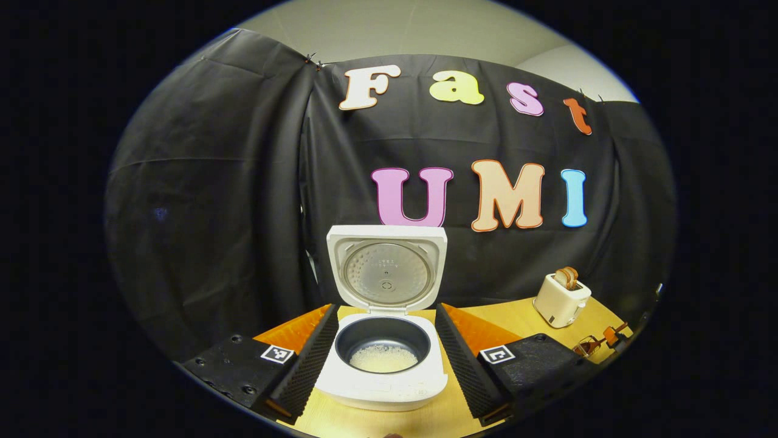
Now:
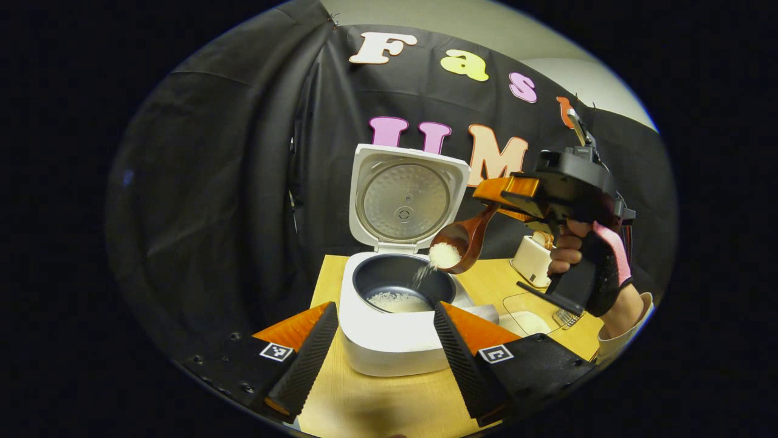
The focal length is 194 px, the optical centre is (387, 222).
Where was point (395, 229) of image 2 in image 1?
[382, 296]
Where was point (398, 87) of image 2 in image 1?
[391, 133]
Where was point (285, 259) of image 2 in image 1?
[308, 307]
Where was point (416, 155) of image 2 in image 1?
[384, 235]
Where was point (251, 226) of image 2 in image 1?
[272, 282]
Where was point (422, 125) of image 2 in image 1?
[422, 172]
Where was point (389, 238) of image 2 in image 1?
[378, 303]
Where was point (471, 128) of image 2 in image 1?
[475, 165]
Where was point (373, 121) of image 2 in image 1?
[374, 175]
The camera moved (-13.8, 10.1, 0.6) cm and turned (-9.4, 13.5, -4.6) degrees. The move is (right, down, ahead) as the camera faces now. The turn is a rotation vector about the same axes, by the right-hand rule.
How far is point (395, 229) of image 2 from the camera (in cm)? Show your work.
Match in image 1: (382, 296)
Lens distortion: too large to triangulate
Depth by eye: about 41.4 cm
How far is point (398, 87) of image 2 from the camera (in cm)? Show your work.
Match in image 1: (391, 133)
Lens distortion: too large to triangulate
Depth by eye: about 57.2 cm
